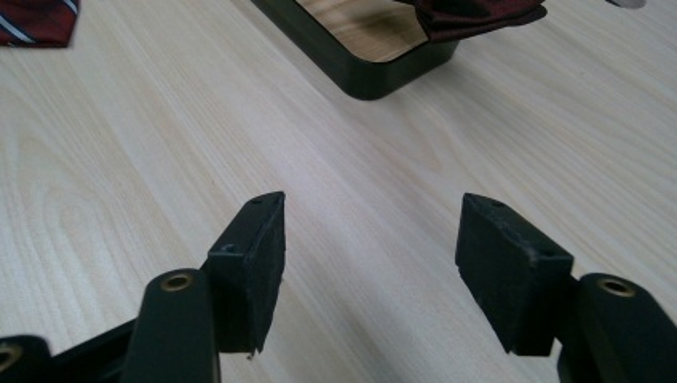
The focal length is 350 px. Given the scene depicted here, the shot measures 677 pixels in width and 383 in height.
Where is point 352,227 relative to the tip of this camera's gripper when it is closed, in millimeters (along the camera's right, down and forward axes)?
(-2, 12, 61)

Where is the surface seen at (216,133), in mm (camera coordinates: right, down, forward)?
(-67, -32, 192)

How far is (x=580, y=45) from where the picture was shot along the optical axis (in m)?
0.267

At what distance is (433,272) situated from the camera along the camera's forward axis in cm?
16.7

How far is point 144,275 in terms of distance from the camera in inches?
6.02

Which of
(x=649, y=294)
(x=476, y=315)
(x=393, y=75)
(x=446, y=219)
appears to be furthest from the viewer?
(x=393, y=75)

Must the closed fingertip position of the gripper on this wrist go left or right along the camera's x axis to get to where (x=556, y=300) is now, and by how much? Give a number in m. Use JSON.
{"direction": "right", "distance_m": 0.035}

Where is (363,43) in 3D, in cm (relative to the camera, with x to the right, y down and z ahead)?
(1.6, -9.6, 22.5)

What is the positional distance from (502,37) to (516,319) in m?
0.252

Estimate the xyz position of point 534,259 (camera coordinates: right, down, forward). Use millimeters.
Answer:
(39, 13, 68)

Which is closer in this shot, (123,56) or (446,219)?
(446,219)

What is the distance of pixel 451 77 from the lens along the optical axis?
0.234 metres

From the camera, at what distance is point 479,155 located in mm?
204

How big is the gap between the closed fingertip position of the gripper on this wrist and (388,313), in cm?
6.6

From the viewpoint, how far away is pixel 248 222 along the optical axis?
0.083m

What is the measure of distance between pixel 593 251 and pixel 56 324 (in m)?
0.252

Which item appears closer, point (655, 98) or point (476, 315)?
point (476, 315)

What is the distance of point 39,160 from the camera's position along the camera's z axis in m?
0.174

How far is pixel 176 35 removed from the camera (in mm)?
226

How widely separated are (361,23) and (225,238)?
0.678 ft

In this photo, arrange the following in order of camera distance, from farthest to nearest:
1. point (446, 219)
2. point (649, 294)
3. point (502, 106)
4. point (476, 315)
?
point (502, 106)
point (446, 219)
point (476, 315)
point (649, 294)

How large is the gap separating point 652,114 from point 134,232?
1.077ft

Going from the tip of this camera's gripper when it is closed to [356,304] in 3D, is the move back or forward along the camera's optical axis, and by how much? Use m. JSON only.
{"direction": "forward", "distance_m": 0.044}

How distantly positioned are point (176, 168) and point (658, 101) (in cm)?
32.1

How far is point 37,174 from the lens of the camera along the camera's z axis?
0.559 feet

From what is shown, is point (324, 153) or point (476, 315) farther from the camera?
point (324, 153)

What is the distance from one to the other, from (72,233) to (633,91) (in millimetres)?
356
